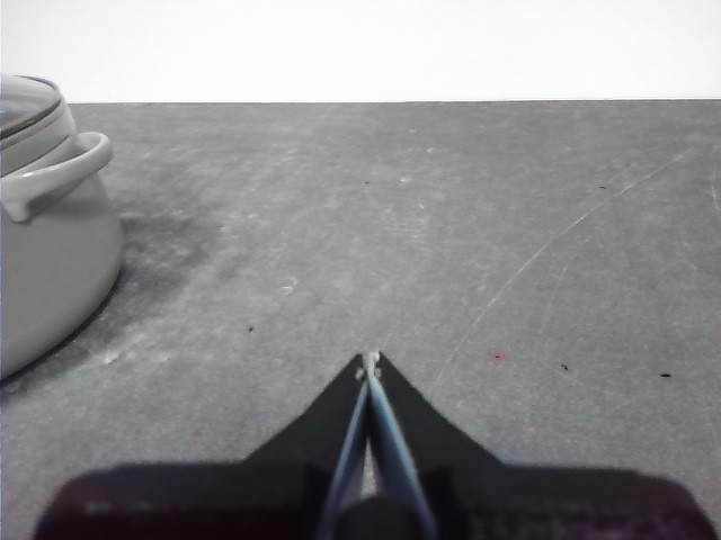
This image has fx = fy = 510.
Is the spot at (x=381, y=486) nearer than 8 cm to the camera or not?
no
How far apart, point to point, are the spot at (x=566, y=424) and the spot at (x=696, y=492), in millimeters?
59 mm
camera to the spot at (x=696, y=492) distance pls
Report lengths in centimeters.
22 cm
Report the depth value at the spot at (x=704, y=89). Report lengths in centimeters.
65 cm
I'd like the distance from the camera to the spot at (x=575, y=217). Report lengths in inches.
17 in
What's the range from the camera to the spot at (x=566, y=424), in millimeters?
256 mm
